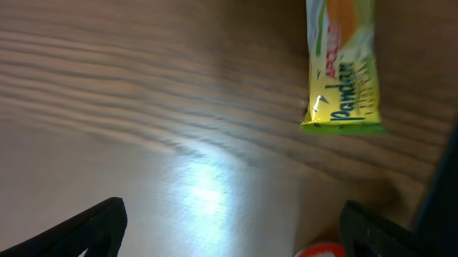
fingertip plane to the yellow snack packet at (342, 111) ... 8 cm
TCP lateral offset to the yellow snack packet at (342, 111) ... Right by 8 cm
